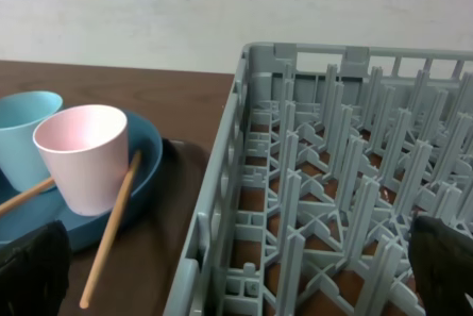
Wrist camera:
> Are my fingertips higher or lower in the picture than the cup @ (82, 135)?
lower
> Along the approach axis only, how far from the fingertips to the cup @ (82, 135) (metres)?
0.220 m
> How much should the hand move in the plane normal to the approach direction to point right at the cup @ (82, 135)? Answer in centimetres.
14.4 cm left, 7.6 cm down
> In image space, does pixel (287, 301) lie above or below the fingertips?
below
